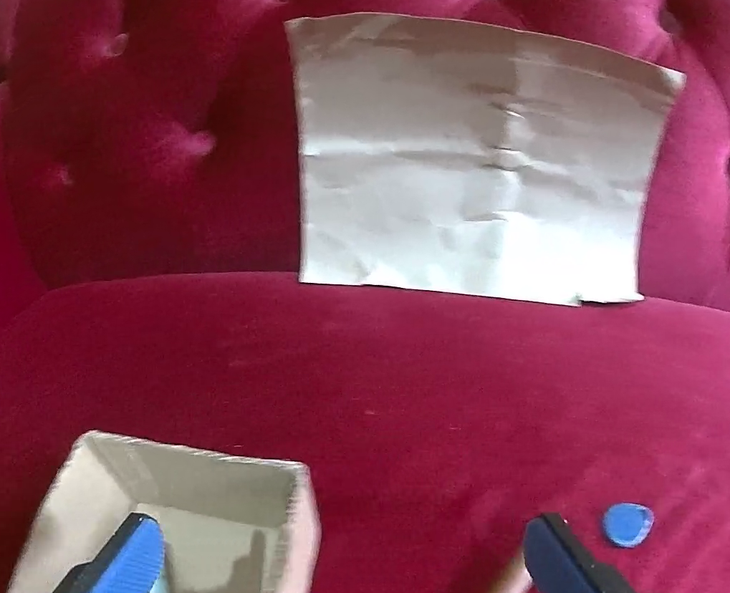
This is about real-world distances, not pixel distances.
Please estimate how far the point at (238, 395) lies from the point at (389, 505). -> 0.133m.
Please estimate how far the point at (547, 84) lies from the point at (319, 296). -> 0.261m.
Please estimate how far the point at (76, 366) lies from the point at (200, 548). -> 0.233m.
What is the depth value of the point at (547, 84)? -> 0.294m.
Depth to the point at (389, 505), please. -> 0.220m.
